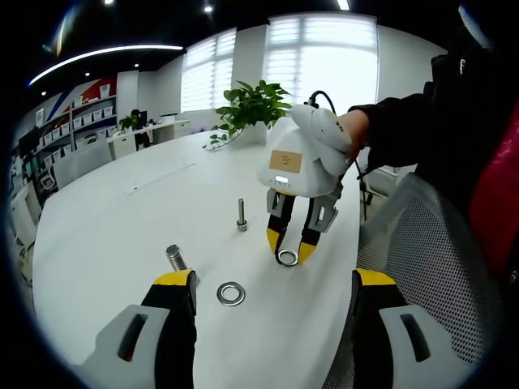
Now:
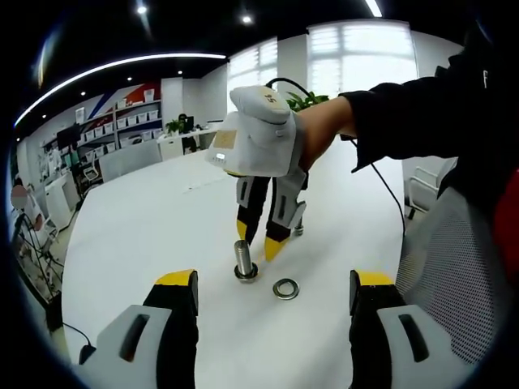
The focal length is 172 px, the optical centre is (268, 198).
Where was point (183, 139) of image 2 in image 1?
[136, 136]
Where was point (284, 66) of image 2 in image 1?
[240, 57]
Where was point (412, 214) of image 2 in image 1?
[369, 199]
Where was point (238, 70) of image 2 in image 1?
[193, 61]
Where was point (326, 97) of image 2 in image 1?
[277, 85]
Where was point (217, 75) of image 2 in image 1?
[172, 67]
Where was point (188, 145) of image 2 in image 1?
[141, 141]
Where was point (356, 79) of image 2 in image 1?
[313, 69]
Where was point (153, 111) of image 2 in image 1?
[108, 107]
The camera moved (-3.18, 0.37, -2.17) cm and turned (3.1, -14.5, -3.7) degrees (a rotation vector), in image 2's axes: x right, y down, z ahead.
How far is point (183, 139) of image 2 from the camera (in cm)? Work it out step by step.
In image 1: (136, 136)
Lens distortion: too large to triangulate
Estimated depth ~ 310.7 cm
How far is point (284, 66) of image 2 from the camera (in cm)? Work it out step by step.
In image 1: (240, 57)
Lens distortion: too large to triangulate
Estimated depth ~ 252.9 cm
